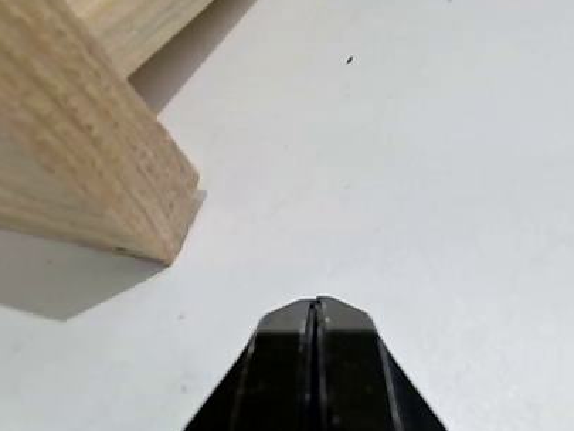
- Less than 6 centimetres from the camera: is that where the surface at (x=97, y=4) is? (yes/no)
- no
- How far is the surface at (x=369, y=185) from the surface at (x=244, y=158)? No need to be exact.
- 4 centimetres
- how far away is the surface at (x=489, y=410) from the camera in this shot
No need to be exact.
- 8 centimetres
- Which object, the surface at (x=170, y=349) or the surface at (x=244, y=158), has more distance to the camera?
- the surface at (x=244, y=158)
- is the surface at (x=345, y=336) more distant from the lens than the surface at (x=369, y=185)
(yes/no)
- no
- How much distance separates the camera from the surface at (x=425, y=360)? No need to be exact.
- 9 centimetres
